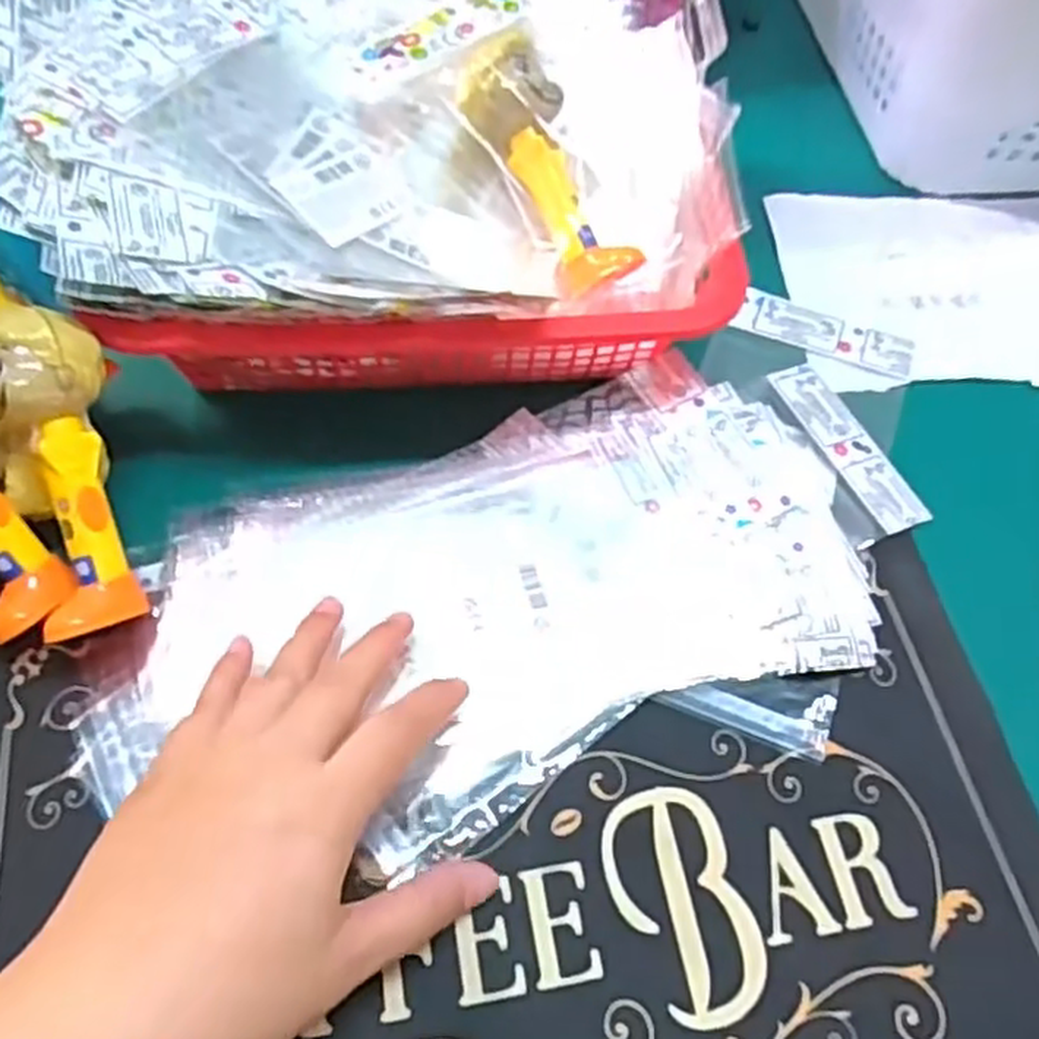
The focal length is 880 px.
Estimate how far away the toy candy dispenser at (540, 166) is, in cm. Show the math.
Opposite edges: (477, 46), (609, 282)
Actual size ≈ 12.3 cm
Apparent size = √((609 - 477)² + (282 - 46)²) = 270 px
Depth = focal length · actual size / apparent size = 880 · 12.3 / 270 = 40.1 cm
